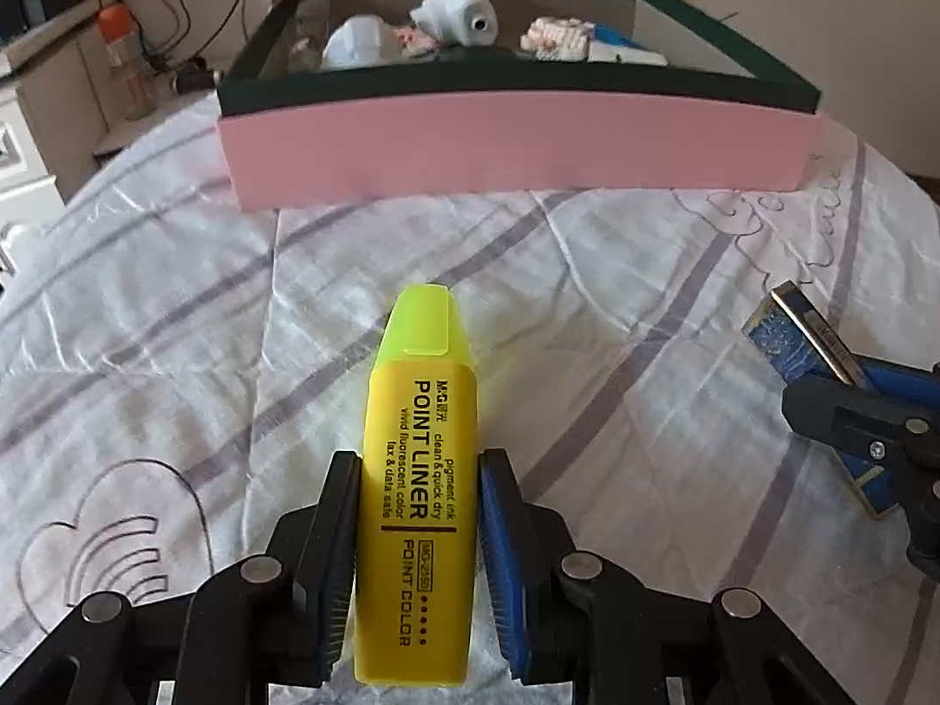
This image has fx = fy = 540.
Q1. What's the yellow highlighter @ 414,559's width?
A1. 2.4 cm

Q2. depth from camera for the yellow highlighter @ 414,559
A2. 9.8 cm

